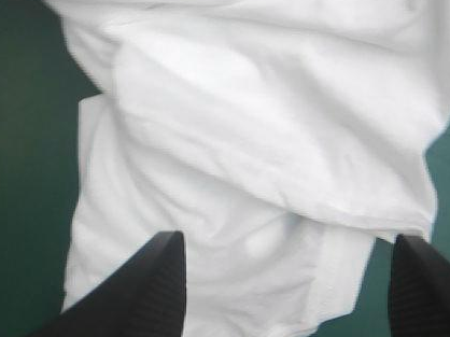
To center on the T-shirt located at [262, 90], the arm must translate left.
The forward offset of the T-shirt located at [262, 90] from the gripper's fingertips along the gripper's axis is 18.1 centimeters.
